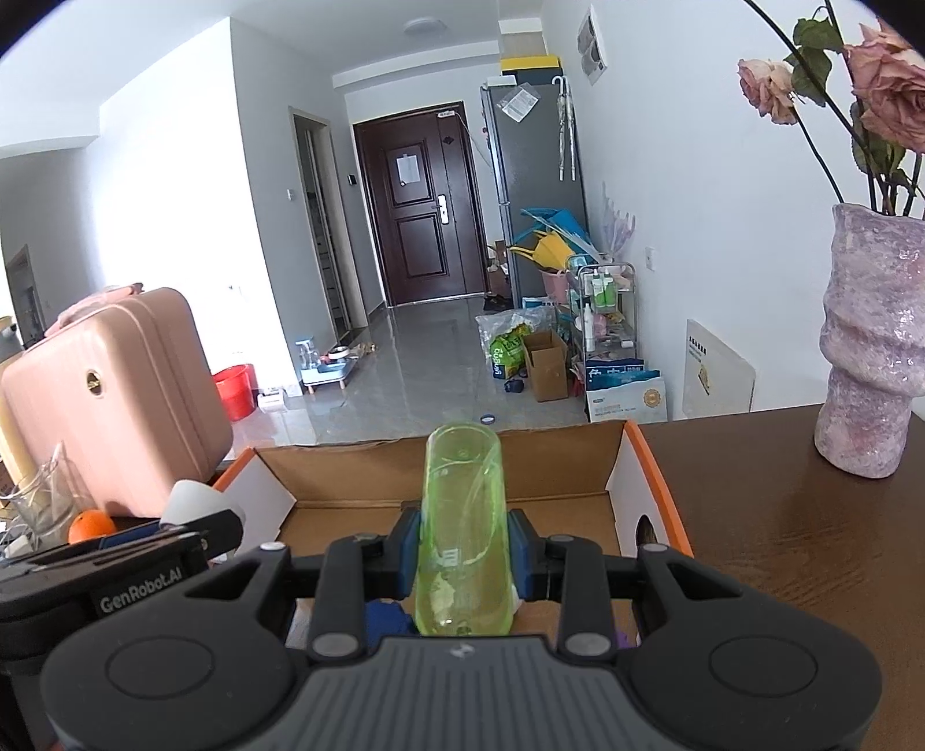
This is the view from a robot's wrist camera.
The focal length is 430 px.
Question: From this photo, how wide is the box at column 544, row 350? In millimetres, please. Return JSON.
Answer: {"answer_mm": 189}

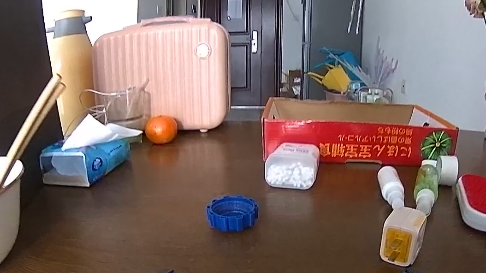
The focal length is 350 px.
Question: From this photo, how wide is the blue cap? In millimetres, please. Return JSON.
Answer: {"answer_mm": 53}

